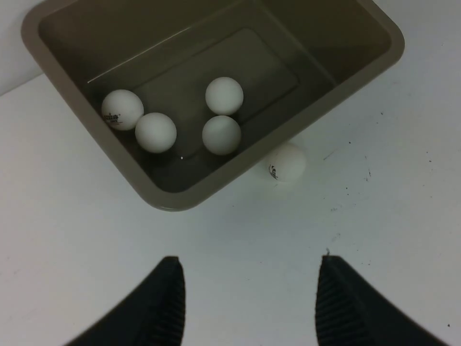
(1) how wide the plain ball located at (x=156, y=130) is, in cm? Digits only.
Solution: 4.0
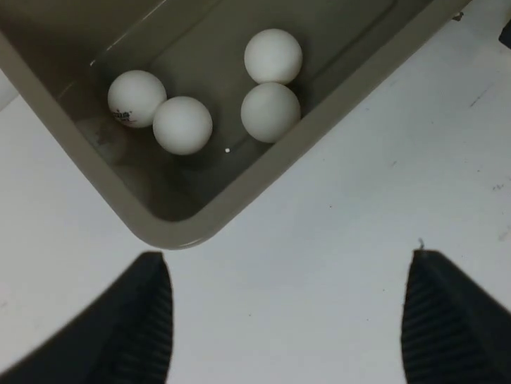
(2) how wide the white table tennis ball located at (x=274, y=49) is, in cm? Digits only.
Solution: 3.9
